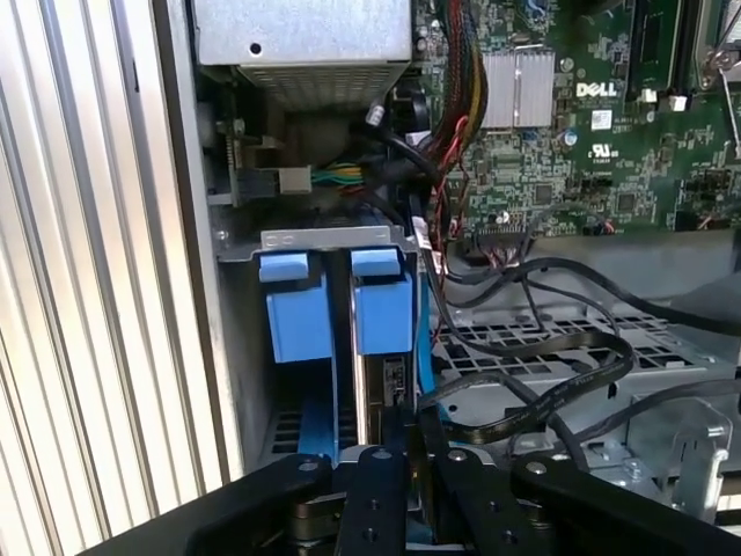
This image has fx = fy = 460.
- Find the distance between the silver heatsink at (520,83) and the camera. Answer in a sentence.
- The scene depth at the silver heatsink at (520,83) is 272 mm.
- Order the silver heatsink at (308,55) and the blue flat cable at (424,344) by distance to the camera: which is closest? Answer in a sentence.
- The silver heatsink at (308,55) and the blue flat cable at (424,344) differ in depth, and the closer of them is the silver heatsink.
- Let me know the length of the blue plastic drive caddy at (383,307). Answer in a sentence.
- At its longest, the blue plastic drive caddy at (383,307) measures roughly 38 mm.
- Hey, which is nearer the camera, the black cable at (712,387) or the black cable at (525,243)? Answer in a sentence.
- Looking at the black cable at (712,387) and the black cable at (525,243), what sits nearer the lens is the black cable at (712,387).
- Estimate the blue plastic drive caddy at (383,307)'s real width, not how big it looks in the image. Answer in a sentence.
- In reality, the blue plastic drive caddy at (383,307) is 20 mm wide.
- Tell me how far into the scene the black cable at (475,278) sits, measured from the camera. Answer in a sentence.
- The scene depth at the black cable at (475,278) is 305 mm.
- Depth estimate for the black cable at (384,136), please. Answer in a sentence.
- The distance between the lens and the black cable at (384,136) is 213 mm.
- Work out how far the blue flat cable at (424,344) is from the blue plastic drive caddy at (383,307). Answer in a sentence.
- The vector from the blue flat cable at (424,344) to the blue plastic drive caddy at (383,307) has a length of 75 mm.
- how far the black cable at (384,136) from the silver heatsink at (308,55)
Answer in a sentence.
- The direct distance between the black cable at (384,136) and the silver heatsink at (308,55) works out to 84 mm.
